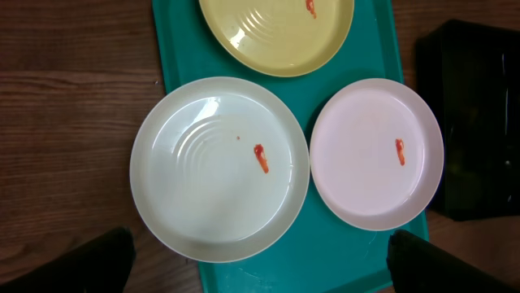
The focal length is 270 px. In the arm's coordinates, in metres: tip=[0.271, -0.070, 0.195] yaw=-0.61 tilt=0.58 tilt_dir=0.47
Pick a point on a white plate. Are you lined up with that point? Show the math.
White plate: pixel (219, 168)
Going straight down, the gripper lands at: (206, 187)
Error right in the picture ≈ 0.013 m
Error up in the picture ≈ 0.020 m
Picture right, in the arm's axes = (cos(yaw), sin(yaw)) = (cos(-0.61), sin(-0.61)) = (0.820, -0.573)
Picture up, in the arm's axes = (-sin(yaw), cos(yaw)) = (0.573, 0.820)
Move = error right × picture right + error up × picture up = 0.013 × (0.820, -0.573) + 0.020 × (0.573, 0.820) = (0.022, 0.009) m
New position = tip + move = (0.271, -0.070) + (0.022, 0.009) = (0.293, -0.061) m
Distance to move = √(0.022² + 0.009²) = 0.024 m
Lined up (within 0.02 m)? 0.024 ≥ 0.02, so no
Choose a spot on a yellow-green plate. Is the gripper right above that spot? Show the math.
Yellow-green plate: pixel (276, 37)
Going straight down, the gripper lands at: (206, 187)
Error right in the picture ≈ 0.077 m
Error up in the picture ≈ 0.172 m
Picture right, in the arm's axes = (cos(yaw), sin(yaw)) = (cos(-0.61), sin(-0.61)) = (0.820, -0.573)
Picture up, in the arm's axes = (-sin(yaw), cos(yaw)) = (0.573, 0.820)
Move = error right × picture right + error up × picture up = 0.077 × (0.820, -0.573) + 0.172 × (0.573, 0.820) = (0.162, 0.097) m
New position = tip + move = (0.271, -0.070) + (0.162, 0.097) = (0.433, 0.027) m
Distance to move = √(0.162² + 0.097²) = 0.189 m
Lined up (within 0.02 m)? 0.189 ≥ 0.02, so no
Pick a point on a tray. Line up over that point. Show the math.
Tray: pixel (175, 49)
Going straight down, the gripper lands at: (206, 187)
Error right in the picture ≈ -0.036 m
Error up in the picture ≈ 0.147 m
Picture right, in the arm's axes = (cos(yaw), sin(yaw)) = (cos(-0.61), sin(-0.61)) = (0.820, -0.573)
Picture up, in the arm's axes = (-sin(yaw), cos(yaw)) = (0.573, 0.820)
Move = error right × picture right + error up × picture up = -0.036 × (0.820, -0.573) + 0.147 × (0.573, 0.820) = (0.055, 0.141) m
New position = tip + move = (0.271, -0.070) + (0.055, 0.141) = (0.326, 0.071) m
Distance to move = √(0.055² + 0.141²) = 0.151 m
Lined up before moving (within 0.02 m)? 0.151 ≥ 0.02, so no
